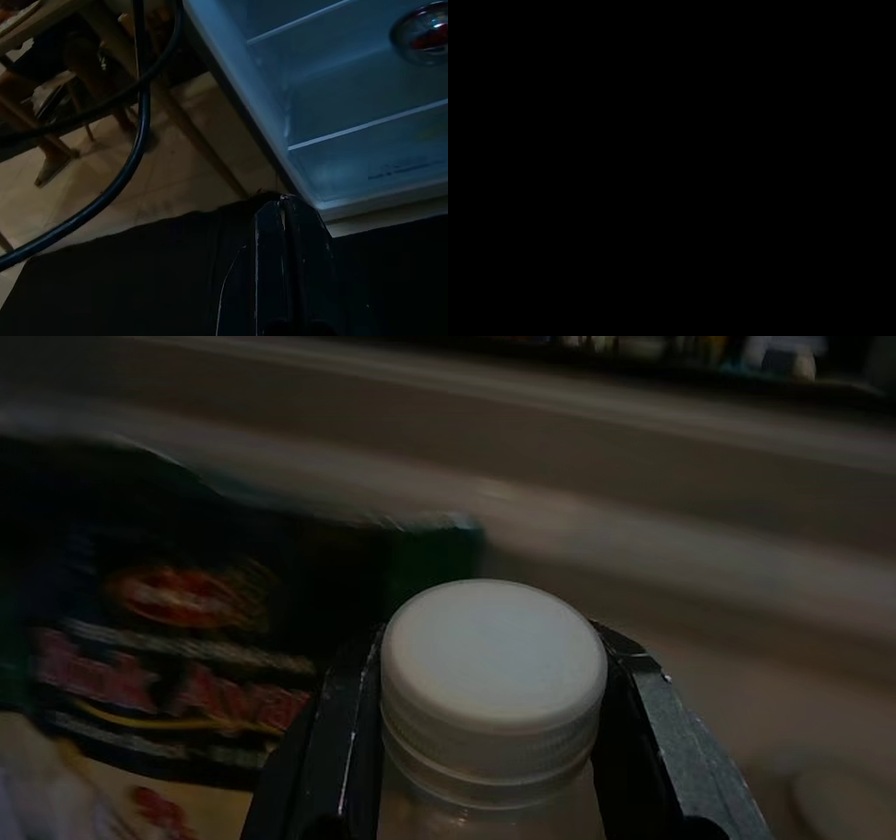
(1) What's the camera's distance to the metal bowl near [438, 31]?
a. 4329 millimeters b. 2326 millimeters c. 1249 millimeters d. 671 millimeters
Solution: d.
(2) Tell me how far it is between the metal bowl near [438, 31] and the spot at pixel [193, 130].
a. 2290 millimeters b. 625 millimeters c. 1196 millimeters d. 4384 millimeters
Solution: b.
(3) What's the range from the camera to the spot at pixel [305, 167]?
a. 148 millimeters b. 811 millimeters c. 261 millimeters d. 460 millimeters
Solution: b.
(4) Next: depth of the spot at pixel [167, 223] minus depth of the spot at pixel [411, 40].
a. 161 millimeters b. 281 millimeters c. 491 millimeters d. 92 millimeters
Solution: c.
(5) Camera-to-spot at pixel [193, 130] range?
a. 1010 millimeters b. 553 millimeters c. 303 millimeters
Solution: a.
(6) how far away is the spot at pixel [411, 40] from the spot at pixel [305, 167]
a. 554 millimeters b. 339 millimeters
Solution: b.
